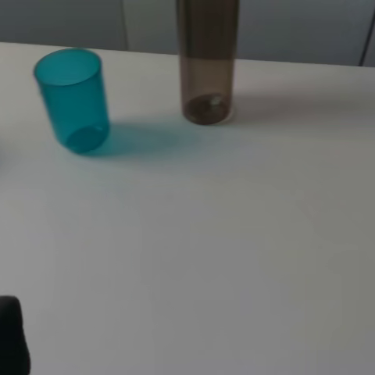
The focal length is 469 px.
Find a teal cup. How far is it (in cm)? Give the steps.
Position in the image: (74, 98)
Opposite edges: (61, 50), (96, 149)
Apparent span = √((96 - 61)² + (149 - 50)²) = 105 px
Real span ≈ 11.4 cm
Depth = focal length · real span / apparent span = 469 · 11.4 / 105 = 50.9 cm
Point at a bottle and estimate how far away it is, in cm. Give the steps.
Position in the image: (207, 63)
Opposite edges: (180, 62), (233, 62)
Apparent span = 233 - 180 = 53 px
Real span ≈ 6.0 cm
Depth = focal length · real span / apparent span = 469 · 6.0 / 53 = 53.1 cm
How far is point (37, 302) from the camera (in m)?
0.419
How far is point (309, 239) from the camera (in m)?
0.457
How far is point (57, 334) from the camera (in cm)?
39.8
